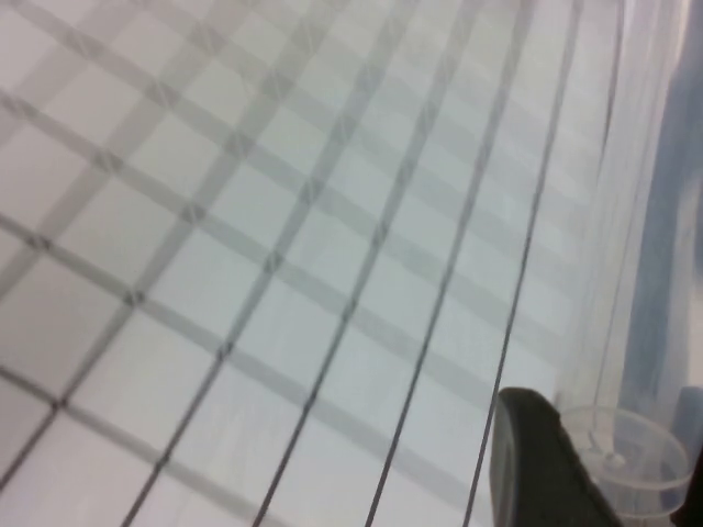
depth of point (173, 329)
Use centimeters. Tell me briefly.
25.6 centimetres.

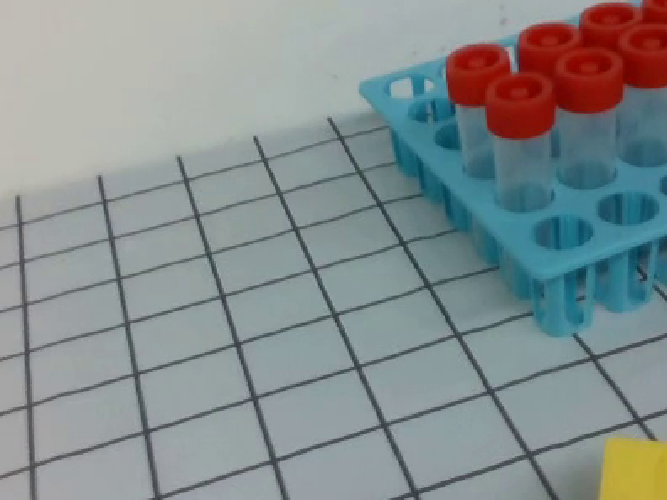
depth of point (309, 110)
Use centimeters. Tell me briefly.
63.2 centimetres.

